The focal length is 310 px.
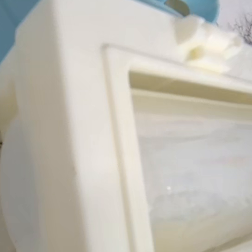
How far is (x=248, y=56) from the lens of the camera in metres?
0.13

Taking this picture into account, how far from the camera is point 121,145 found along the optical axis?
0.08 meters

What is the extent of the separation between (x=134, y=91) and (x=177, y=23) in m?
0.02

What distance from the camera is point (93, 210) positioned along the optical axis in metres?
0.07

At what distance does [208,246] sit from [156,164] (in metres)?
0.03

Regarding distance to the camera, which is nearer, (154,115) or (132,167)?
(132,167)

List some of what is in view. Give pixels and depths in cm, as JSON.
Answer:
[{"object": "box", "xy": [76, 166], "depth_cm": 6.9}]

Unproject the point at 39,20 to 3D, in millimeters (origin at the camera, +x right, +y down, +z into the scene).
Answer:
(-22, -24, 78)

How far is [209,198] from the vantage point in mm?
115

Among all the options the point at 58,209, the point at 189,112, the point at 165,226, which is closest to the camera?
the point at 58,209

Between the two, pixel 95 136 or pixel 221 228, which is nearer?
pixel 95 136

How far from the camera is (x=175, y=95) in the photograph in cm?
11.4

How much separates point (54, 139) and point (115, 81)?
2.1cm

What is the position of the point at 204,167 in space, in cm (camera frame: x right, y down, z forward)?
(2.7, 1.5, 11.7)

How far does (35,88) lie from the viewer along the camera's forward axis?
0.08 meters

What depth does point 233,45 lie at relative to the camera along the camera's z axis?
0.395 feet

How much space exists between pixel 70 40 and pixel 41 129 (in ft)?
0.07

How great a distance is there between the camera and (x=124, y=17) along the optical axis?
0.09 meters
